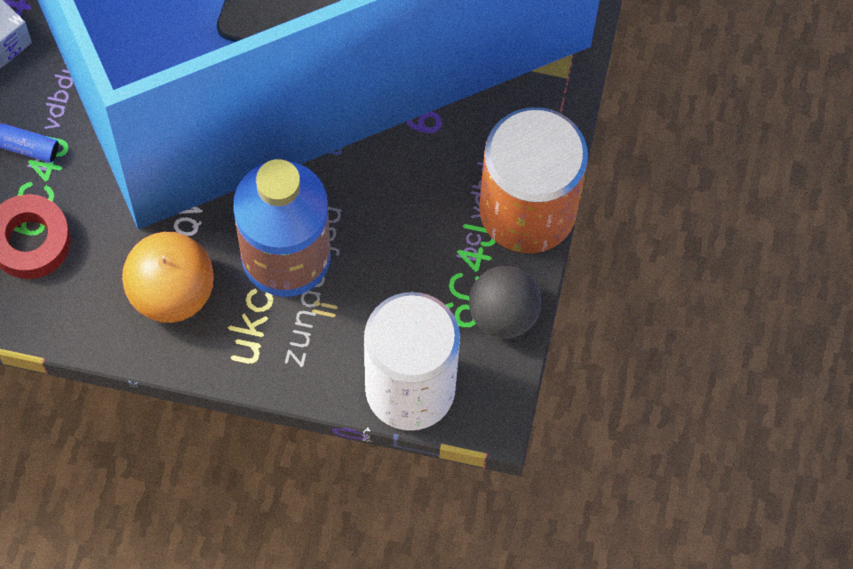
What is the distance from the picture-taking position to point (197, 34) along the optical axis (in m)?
1.80

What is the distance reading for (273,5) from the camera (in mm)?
1802

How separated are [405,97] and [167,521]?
2.440 ft

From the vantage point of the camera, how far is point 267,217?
5.322 ft

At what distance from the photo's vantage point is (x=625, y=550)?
2329mm

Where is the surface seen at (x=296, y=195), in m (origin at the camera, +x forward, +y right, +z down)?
(1.611, -0.091, -0.062)

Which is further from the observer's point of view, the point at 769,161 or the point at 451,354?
the point at 769,161

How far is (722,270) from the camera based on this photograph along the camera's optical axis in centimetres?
243.6

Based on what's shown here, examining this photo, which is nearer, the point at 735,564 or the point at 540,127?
the point at 540,127

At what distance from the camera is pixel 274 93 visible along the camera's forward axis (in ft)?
5.37

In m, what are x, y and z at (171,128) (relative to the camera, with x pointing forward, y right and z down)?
(1.614, -0.178, -0.109)

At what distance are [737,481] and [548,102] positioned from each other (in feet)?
2.29

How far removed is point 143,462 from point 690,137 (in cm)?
68.0

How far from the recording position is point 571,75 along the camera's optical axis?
1798 mm

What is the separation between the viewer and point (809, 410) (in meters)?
2.38

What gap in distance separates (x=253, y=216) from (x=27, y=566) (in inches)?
31.83
